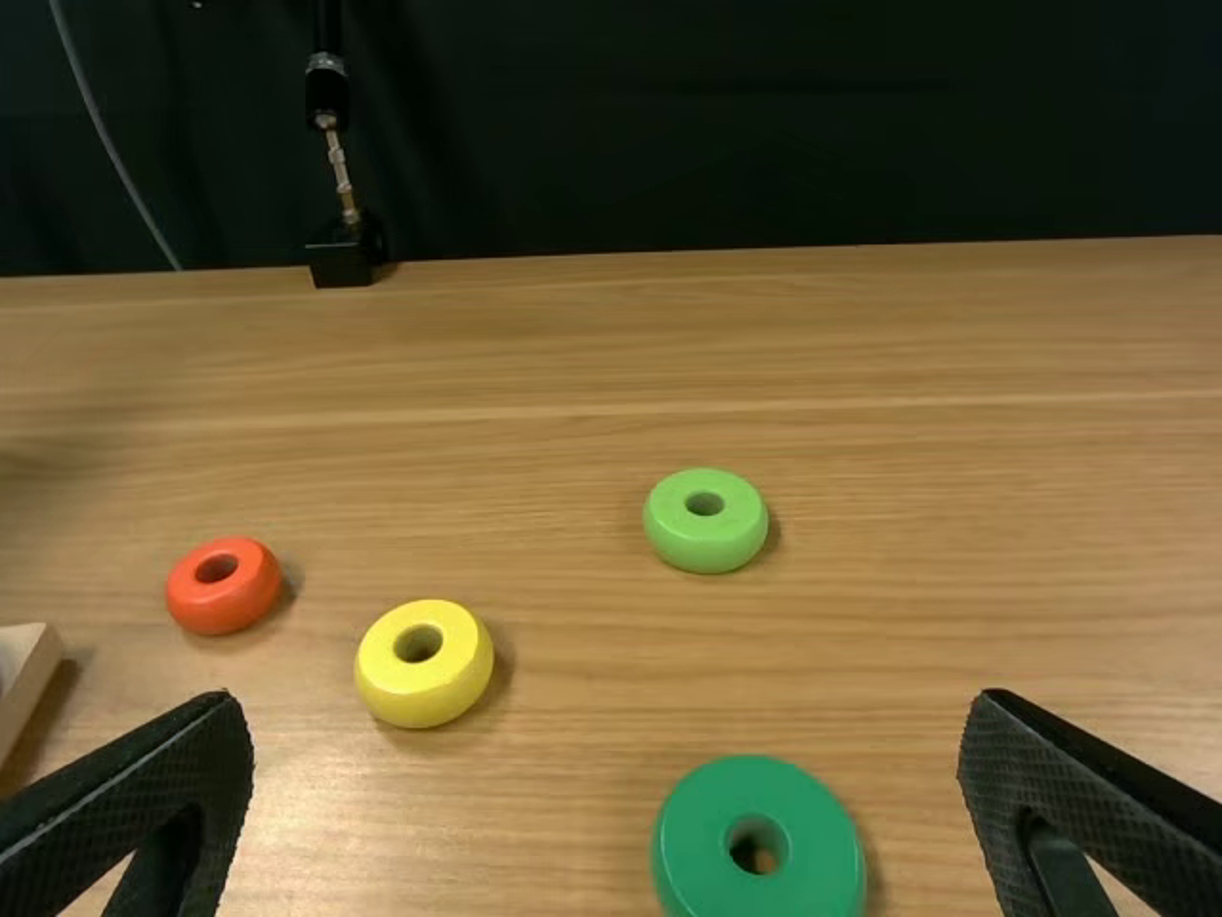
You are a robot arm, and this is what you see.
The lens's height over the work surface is 22.6 cm.
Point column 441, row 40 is 15.0 cm above the work surface.
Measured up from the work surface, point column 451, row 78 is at 12.2 cm.
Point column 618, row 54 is 13.3 cm above the work surface.
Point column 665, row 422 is 0.0 cm above the work surface.
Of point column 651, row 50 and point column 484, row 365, point column 484, row 365 is lower.
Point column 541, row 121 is 8.6 cm above the work surface.
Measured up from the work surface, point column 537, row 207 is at 1.6 cm.
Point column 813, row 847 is 2.1 cm above the work surface.
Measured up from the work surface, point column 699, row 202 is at 1.6 cm.
